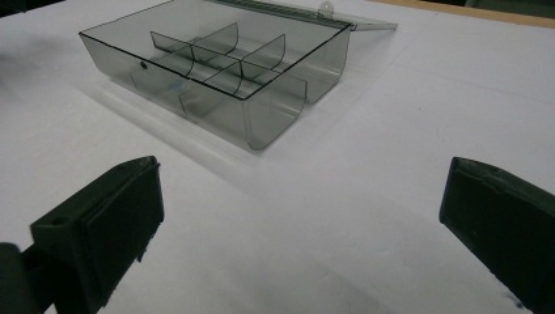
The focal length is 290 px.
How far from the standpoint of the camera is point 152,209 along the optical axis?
3.09 inches

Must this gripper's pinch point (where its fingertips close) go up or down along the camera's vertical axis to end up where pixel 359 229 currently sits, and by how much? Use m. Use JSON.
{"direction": "down", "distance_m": 0.029}

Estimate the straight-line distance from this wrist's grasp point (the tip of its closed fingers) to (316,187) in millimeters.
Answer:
51

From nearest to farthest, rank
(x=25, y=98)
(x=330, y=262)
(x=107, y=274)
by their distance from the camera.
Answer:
(x=107, y=274) → (x=330, y=262) → (x=25, y=98)

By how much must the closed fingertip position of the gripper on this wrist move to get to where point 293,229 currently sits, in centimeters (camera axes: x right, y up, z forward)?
(0.0, -3.0, 3.0)

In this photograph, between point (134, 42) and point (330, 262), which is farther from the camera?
point (134, 42)

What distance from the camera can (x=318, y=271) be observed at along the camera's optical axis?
12.6cm

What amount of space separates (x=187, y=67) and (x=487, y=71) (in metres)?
0.259

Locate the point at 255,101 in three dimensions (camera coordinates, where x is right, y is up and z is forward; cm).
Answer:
(-1.1, 3.0, 15.3)

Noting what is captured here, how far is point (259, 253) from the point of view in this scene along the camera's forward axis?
0.134 metres

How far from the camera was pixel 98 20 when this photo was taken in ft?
1.257

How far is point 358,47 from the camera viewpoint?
28.1 cm

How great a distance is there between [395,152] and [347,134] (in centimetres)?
3.3

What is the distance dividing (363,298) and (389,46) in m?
0.247

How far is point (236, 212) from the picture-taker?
151mm

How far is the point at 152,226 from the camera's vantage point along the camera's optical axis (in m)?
0.079

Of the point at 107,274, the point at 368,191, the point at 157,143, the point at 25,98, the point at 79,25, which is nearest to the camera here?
the point at 107,274

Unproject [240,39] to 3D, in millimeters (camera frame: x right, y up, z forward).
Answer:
(-37, 118, 288)

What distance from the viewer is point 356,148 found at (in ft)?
0.594

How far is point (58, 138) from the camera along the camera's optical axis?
0.673 feet

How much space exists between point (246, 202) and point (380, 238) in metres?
0.070

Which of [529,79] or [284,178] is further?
[529,79]

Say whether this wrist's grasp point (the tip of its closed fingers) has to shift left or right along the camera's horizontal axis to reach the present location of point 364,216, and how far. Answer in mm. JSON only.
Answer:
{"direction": "right", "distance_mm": 36}

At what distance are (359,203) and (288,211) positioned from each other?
1.49 inches

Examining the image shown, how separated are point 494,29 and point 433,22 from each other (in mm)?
58

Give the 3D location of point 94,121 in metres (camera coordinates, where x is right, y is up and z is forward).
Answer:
(-0.140, 0.028, 0.218)

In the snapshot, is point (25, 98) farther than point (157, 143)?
Yes
